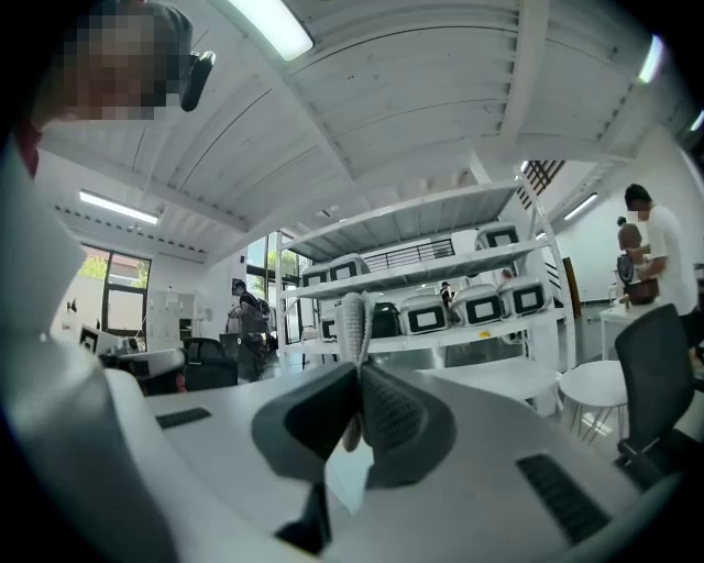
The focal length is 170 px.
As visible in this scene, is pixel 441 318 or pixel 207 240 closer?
pixel 441 318

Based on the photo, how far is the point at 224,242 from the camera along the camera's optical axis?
2775 mm

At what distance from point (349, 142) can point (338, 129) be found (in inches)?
7.97

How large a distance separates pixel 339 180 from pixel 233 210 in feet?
5.701

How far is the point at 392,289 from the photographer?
61.74 inches

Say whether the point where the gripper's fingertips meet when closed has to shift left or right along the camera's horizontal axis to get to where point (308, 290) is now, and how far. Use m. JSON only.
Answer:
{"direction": "left", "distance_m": 0.351}

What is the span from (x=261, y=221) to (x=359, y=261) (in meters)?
2.136

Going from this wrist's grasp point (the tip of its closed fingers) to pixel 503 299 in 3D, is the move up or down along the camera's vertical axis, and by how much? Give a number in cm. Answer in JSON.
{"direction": "down", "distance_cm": 7.8}

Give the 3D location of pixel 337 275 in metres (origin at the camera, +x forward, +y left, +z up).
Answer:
(1.304, 0.164, 0.032)

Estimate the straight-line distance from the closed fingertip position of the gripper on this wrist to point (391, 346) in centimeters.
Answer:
88.2

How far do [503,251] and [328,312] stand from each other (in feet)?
4.116

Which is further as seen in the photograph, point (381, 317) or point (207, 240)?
point (207, 240)

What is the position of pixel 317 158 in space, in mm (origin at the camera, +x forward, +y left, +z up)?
(1636, 468, 1395)

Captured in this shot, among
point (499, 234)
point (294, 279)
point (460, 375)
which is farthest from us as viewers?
point (294, 279)

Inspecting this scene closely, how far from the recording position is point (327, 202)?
2.074 metres

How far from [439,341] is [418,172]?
1797mm

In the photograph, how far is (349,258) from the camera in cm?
128.8

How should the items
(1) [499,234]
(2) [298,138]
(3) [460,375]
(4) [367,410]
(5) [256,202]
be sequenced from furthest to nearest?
1. (5) [256,202]
2. (2) [298,138]
3. (3) [460,375]
4. (1) [499,234]
5. (4) [367,410]

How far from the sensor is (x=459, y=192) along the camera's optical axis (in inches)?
35.07

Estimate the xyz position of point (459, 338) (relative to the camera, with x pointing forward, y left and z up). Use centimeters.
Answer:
(77.4, -54.0, -31.3)

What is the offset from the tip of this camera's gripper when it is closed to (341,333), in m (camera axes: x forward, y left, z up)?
(0.002, 0.004, 0.016)

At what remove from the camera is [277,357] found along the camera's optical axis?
3.777 metres

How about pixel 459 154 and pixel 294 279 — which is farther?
pixel 294 279

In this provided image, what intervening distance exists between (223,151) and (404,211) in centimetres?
197.4

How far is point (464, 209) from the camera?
3.670 feet

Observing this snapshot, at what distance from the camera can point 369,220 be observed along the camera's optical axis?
118.6 centimetres

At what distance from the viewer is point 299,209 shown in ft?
7.054
